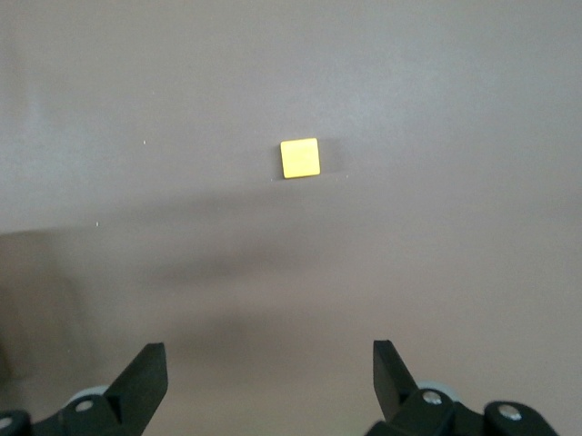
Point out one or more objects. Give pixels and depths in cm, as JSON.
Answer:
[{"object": "block", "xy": [299, 157], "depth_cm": 48.9}]

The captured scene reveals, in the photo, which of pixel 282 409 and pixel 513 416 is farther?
pixel 282 409

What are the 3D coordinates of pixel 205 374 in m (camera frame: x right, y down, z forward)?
(-0.152, 0.268, 0.603)

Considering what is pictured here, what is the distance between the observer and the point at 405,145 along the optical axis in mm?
517

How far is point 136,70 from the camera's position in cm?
50.6

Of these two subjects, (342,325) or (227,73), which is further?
(342,325)

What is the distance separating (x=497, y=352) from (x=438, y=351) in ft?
0.322

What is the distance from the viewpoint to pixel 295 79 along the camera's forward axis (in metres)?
0.503

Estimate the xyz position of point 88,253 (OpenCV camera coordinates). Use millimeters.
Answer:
(-331, 56, 565)

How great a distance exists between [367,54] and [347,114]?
8.7 cm

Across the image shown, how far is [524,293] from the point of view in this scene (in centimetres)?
55.8

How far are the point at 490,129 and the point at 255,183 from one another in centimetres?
35.3

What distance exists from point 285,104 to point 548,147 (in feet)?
1.286

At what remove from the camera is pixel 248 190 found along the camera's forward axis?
0.537 meters

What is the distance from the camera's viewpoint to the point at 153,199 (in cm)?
54.4

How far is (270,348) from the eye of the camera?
59.0cm

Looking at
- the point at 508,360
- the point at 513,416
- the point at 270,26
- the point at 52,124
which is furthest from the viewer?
the point at 508,360

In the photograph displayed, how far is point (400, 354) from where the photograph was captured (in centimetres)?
58.6
